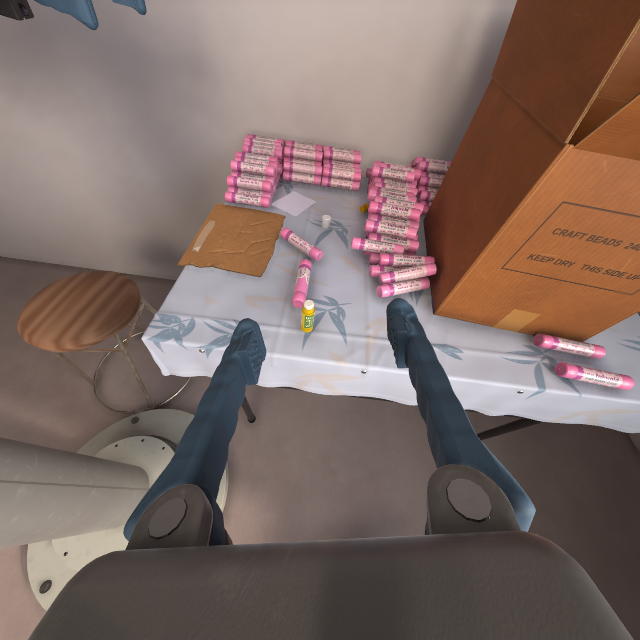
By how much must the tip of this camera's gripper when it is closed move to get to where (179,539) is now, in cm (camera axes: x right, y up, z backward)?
(-3.7, -4.6, 11.7)

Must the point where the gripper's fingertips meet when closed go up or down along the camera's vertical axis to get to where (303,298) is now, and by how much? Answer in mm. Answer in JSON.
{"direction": "up", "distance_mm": 48}

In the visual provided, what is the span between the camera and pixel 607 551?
2.799 feet

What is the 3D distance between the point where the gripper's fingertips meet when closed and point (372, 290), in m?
0.372

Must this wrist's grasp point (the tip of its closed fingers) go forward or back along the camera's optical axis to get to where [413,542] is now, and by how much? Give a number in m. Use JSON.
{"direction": "back", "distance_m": 0.130}

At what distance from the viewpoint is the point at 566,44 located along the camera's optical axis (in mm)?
272

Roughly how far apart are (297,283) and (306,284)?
1.8cm

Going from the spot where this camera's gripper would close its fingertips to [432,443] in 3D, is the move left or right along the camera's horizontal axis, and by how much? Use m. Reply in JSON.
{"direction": "right", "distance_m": 0.038}

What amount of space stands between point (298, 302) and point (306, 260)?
110 millimetres

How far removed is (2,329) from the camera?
1104 millimetres

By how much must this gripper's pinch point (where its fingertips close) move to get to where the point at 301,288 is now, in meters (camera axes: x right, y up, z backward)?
(-0.038, 0.068, -0.297)

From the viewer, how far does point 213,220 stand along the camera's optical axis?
1.985 feet

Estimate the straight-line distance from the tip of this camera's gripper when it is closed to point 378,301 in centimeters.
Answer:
35.5

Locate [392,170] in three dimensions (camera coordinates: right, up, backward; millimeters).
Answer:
(197, 406, -670)

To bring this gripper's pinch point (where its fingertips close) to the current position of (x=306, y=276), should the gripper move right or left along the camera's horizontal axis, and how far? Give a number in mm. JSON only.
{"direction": "left", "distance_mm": 30}

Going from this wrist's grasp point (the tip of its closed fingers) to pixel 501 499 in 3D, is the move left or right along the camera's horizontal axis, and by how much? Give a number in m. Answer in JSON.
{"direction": "right", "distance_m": 0.040}

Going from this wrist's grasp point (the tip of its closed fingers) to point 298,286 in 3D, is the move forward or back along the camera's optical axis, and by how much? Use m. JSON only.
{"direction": "forward", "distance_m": 0.300}

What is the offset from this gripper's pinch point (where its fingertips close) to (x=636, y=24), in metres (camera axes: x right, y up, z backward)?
(0.249, 0.242, -0.019)

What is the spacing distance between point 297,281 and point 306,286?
21mm

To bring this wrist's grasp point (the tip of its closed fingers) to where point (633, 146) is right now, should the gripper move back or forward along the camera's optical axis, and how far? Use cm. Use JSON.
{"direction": "forward", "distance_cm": 7.0}
